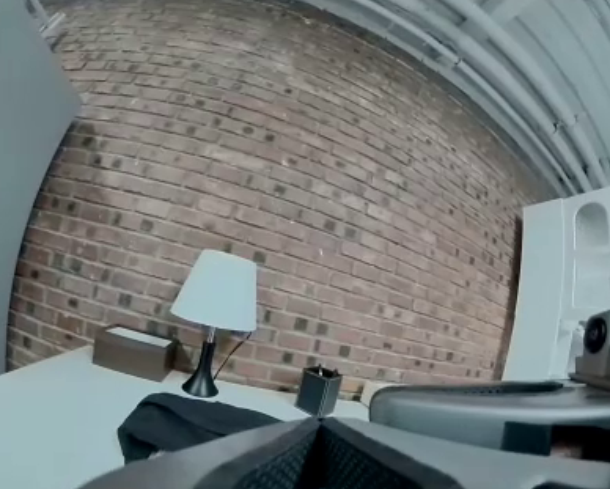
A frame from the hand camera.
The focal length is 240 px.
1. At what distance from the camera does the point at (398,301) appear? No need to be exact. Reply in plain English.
In camera coordinates, the point at (398,301) has a depth of 864 millimetres.
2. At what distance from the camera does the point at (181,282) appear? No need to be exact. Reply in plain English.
The distance between the lens and the point at (181,282) is 680 millimetres.
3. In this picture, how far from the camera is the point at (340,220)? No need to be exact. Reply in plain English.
The range from the camera to the point at (340,220) is 858 millimetres.
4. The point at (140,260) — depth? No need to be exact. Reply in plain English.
The point at (140,260) sits 660 millimetres from the camera.
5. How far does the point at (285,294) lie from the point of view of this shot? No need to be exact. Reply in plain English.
The point at (285,294) appears at a camera distance of 755 millimetres.
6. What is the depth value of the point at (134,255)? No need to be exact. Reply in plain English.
The distance from the camera to the point at (134,255) is 658 millimetres.
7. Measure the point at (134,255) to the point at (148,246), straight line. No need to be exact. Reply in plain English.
In the real scene, the point at (134,255) and the point at (148,246) are separated by 54 millimetres, point to point.
